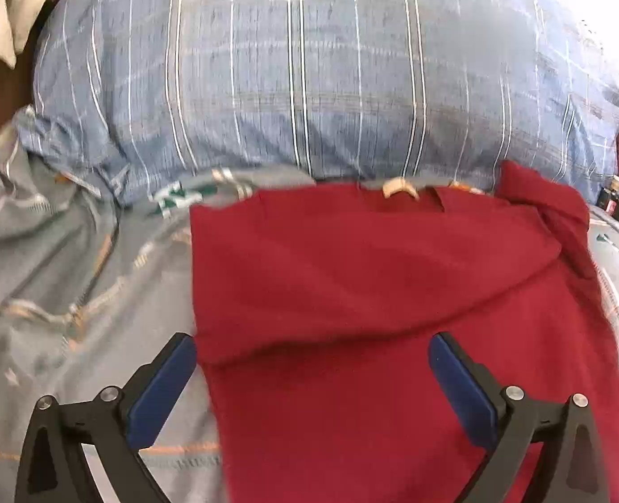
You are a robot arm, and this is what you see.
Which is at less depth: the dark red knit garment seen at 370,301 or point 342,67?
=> the dark red knit garment seen at 370,301
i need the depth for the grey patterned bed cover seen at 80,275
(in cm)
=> about 22.6 centimetres
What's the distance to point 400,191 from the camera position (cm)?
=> about 29.4 centimetres
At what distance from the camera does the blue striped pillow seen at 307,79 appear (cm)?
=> about 27.9 centimetres
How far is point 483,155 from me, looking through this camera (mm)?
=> about 331 millimetres
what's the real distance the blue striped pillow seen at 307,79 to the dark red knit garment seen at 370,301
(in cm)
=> about 25.9 centimetres
